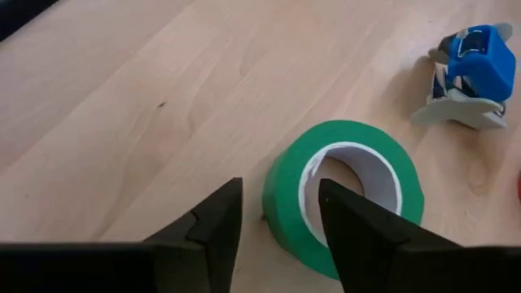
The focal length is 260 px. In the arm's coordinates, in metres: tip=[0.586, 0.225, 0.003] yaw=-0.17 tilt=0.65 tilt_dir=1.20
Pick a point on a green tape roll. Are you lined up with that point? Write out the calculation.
Green tape roll: at (286, 202)
Spot straight below the gripper: (284, 191)
Error right in the picture ≈ -0.003 m
Error up in the picture ≈ -0.006 m
Picture right, in the arm's axes = (cos(yaw), sin(yaw)) = (cos(-0.17), sin(-0.17)) = (0.986, -0.169)
Picture up, in the arm's axes = (-sin(yaw), cos(yaw)) = (0.169, 0.986)
Move = error right × picture right + error up × picture up = -0.003 × (0.986, -0.169) + (-0.006) × (0.169, 0.986) = (-0.004, -0.005) m
Target = tip + move = (0.586, 0.225) + (-0.004, -0.005) = (0.582, 0.220) m
Length of the move = √((-0.004)² + (-0.005)²) = 0.006 m
Lined up (within 0.02 m)? 0.006 < 0.02, so yes
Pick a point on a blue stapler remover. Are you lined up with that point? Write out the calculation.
Blue stapler remover: at (468, 77)
Spot straight below the gripper: (284, 191)
Error right in the picture ≈ 0.082 m
Error up in the picture ≈ 0.050 m
Picture right, in the arm's axes = (cos(yaw), sin(yaw)) = (cos(-0.17), sin(-0.17)) = (0.986, -0.169)
Picture up, in the arm's axes = (-sin(yaw), cos(yaw)) = (0.169, 0.986)
Move = error right × picture right + error up × picture up = 0.082 × (0.986, -0.169) + 0.050 × (0.169, 0.986) = (0.089, 0.035) m
Target = tip + move = (0.586, 0.225) + (0.089, 0.035) = (0.675, 0.260) m
Length of the move = √(0.089² + 0.035²) = 0.096 m
Lined up (within 0.02 m)? 0.096 ≥ 0.02, so no
